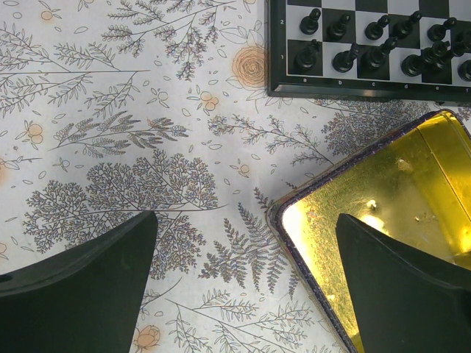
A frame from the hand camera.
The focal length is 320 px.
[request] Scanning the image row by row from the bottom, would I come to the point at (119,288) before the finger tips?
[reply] Yes.
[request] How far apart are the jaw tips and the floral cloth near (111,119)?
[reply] About 178 mm.
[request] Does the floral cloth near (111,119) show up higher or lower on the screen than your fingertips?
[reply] Higher.
